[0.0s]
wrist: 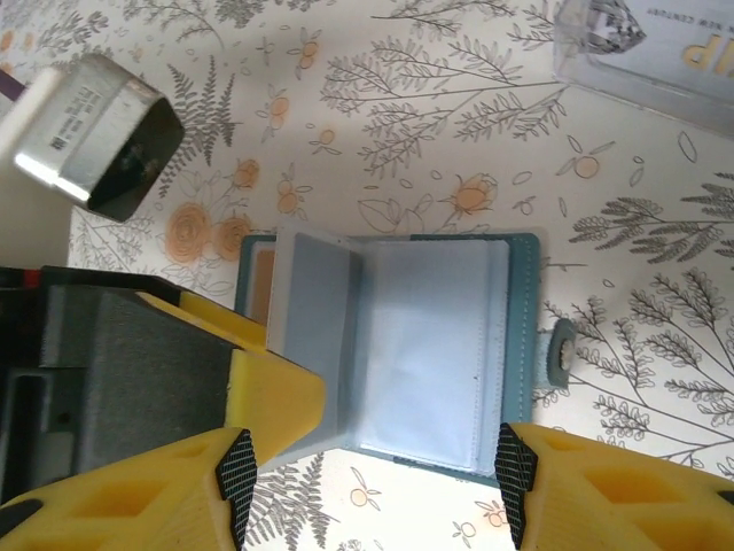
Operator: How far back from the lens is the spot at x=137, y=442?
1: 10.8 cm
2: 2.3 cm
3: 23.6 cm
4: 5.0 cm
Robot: 1: 10.8 cm
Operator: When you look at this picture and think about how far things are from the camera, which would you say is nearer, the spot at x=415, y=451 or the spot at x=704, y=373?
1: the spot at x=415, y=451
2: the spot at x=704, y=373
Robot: 2: the spot at x=704, y=373
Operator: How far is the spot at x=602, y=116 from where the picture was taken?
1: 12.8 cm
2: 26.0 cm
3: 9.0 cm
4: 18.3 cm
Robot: 4: 18.3 cm
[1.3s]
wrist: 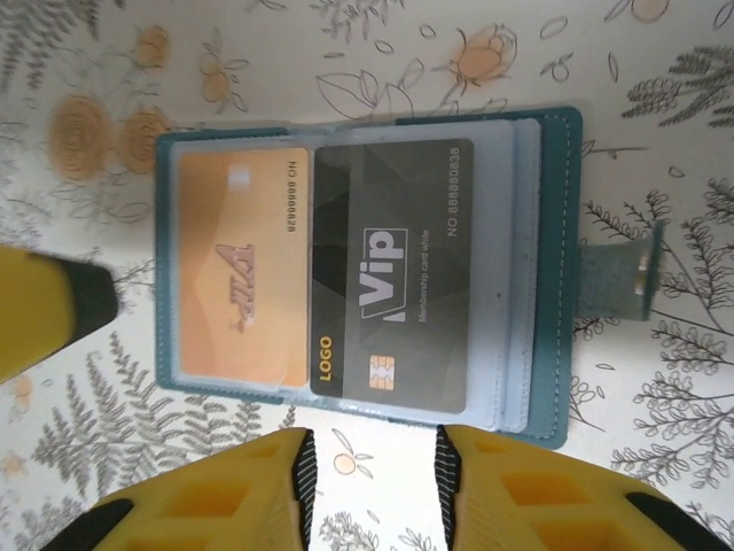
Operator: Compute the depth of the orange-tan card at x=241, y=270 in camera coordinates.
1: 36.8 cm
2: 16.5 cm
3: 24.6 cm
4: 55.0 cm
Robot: 2: 16.5 cm
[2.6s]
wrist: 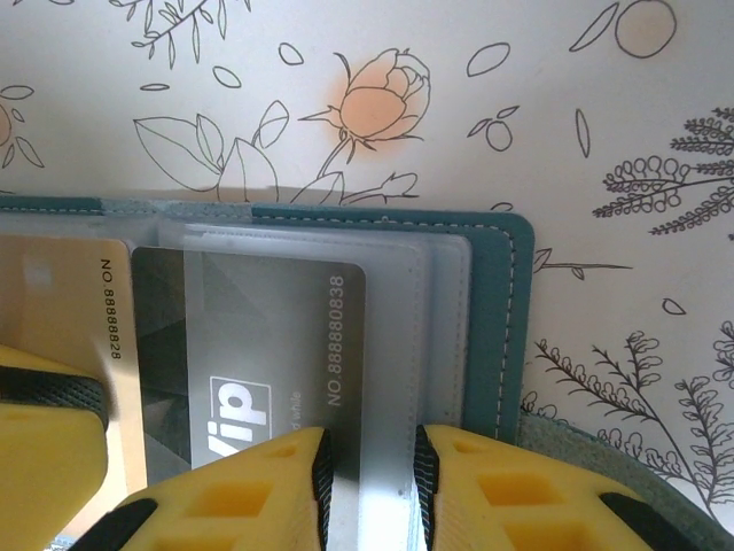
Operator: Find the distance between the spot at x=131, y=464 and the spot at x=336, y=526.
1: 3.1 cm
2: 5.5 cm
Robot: 2: 5.5 cm
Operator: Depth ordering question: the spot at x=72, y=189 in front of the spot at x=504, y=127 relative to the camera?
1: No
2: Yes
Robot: 1: No
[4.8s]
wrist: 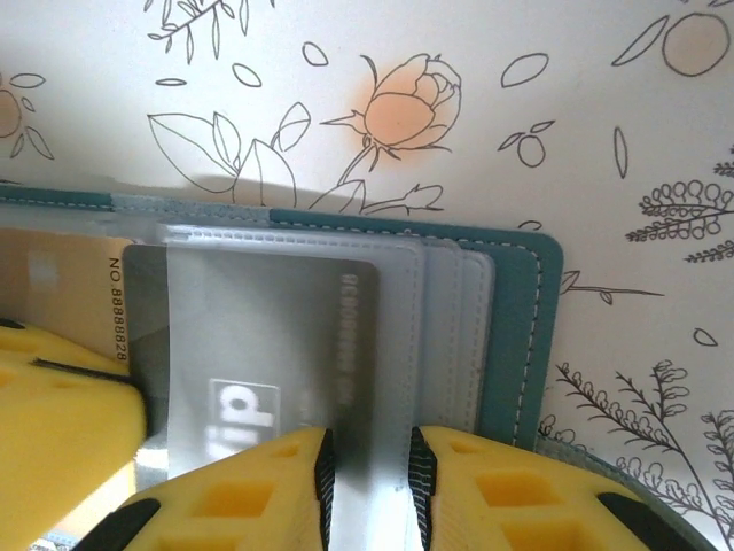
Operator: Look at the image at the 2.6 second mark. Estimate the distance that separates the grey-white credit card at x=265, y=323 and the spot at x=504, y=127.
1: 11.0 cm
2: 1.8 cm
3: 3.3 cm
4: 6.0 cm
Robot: 4: 6.0 cm
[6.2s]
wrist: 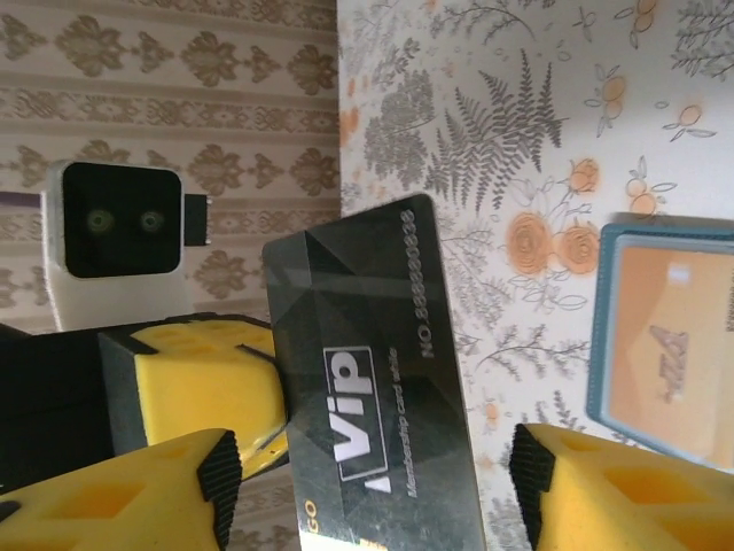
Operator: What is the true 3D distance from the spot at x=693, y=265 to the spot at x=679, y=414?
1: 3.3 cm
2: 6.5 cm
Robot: 2: 6.5 cm
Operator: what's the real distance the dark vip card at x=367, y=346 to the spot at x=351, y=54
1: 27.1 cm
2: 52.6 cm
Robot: 2: 52.6 cm
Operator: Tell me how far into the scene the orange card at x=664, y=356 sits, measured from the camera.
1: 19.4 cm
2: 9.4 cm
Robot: 1: 19.4 cm
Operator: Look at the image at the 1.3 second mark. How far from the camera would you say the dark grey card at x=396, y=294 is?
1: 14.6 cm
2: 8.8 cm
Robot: 1: 14.6 cm
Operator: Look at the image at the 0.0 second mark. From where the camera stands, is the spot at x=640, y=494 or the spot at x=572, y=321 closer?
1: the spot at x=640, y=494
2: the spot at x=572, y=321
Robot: 1: the spot at x=640, y=494
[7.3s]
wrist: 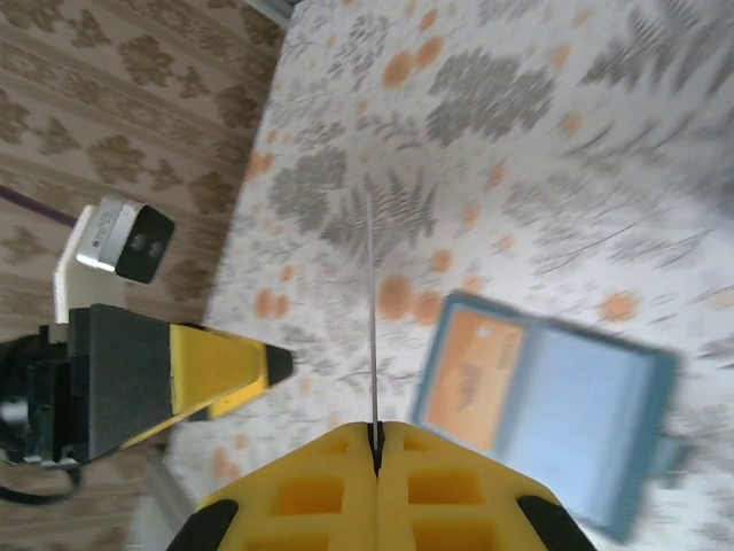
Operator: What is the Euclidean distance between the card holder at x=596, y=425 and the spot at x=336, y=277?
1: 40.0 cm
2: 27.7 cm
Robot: 2: 27.7 cm
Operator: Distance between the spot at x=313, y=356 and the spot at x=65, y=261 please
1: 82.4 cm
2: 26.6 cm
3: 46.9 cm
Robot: 2: 26.6 cm
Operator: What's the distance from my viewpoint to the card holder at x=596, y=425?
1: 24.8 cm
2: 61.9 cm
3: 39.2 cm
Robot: 1: 24.8 cm
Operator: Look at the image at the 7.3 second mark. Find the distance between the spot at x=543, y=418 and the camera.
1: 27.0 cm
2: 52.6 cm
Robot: 1: 27.0 cm
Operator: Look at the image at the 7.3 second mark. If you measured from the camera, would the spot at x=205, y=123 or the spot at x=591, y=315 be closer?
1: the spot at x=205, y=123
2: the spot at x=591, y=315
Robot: 2: the spot at x=591, y=315
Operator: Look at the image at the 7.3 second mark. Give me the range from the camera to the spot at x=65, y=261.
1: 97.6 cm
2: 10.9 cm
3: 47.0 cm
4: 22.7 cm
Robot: 4: 22.7 cm
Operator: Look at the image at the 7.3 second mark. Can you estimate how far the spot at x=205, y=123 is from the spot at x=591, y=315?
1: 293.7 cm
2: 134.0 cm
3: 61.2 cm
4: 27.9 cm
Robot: 3: 61.2 cm
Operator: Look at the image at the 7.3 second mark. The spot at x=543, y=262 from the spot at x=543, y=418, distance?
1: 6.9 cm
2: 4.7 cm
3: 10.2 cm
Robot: 3: 10.2 cm
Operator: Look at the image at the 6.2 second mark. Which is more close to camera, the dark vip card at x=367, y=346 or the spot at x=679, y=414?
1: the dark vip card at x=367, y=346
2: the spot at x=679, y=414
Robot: 1: the dark vip card at x=367, y=346
